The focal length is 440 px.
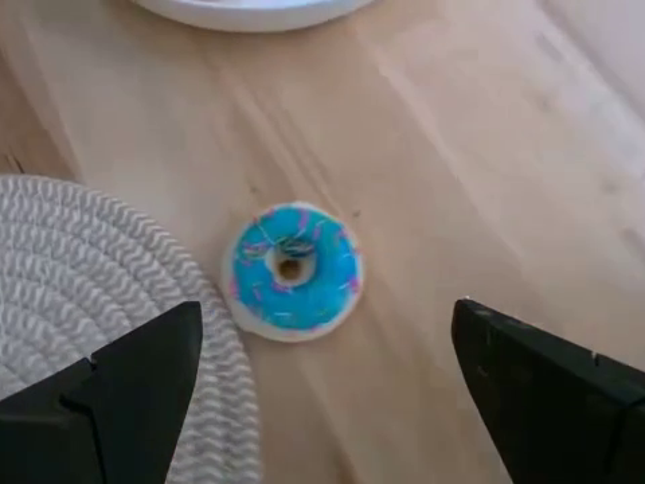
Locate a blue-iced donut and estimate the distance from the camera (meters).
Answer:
(294,269), 0.147 meters

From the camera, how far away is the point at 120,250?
5.96 inches

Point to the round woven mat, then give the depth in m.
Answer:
(3, 309), 0.141 m

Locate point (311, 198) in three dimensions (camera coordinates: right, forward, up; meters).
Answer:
(-0.005, 0.174, 0.017)

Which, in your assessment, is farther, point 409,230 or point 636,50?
point 636,50

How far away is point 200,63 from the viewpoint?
7.56 inches

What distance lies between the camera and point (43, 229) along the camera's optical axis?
5.97 inches

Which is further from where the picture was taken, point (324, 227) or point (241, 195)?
point (241, 195)

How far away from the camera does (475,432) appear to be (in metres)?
0.15

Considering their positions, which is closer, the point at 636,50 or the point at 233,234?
the point at 233,234

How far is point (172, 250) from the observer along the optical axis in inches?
6.07

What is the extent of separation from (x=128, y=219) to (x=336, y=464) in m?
0.11

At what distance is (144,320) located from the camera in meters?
0.14

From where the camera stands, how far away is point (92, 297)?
145 millimetres

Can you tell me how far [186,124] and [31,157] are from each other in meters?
0.07

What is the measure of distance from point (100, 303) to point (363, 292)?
93mm

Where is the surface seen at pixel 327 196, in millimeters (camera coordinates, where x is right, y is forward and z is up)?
(2, 174, 18)

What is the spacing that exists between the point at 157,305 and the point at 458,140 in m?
0.14

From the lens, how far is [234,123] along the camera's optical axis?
0.599 ft
